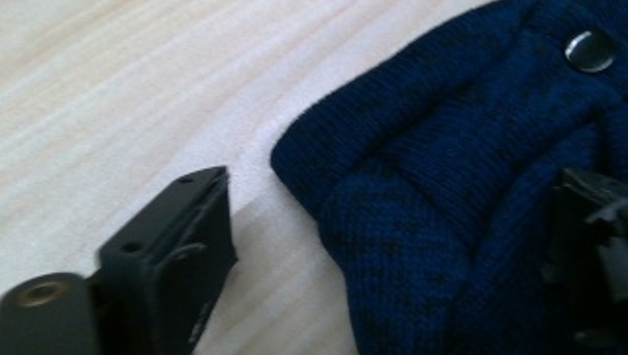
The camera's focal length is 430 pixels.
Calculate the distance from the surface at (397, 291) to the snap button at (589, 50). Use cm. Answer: 7.8 centimeters
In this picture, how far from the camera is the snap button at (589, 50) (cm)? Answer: 9.9 centimeters
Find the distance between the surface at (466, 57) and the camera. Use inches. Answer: 3.9 inches
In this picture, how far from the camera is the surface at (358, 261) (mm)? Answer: 87 millimeters
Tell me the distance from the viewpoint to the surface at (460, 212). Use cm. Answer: 8.6 centimeters
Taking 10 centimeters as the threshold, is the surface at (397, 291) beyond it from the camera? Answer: no
